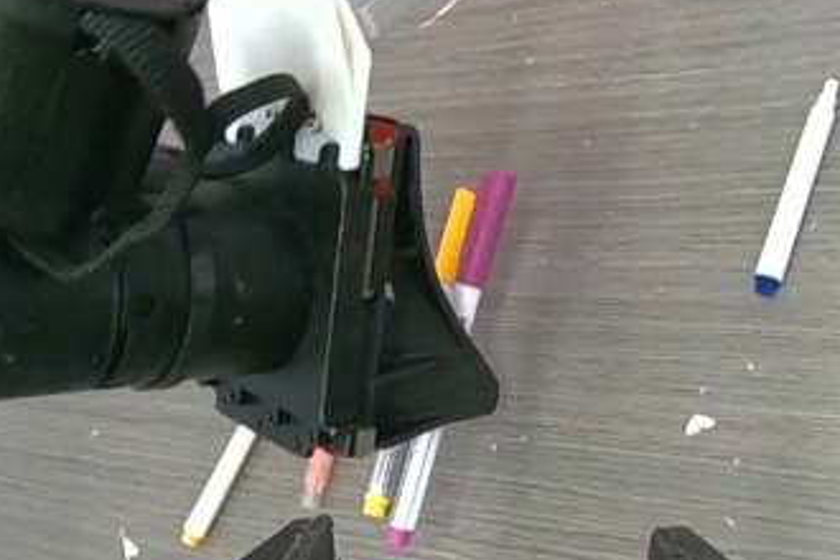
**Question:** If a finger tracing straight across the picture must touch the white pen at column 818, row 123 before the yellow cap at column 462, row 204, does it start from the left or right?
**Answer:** Right

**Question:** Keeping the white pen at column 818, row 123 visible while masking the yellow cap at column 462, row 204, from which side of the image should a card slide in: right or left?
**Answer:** Left

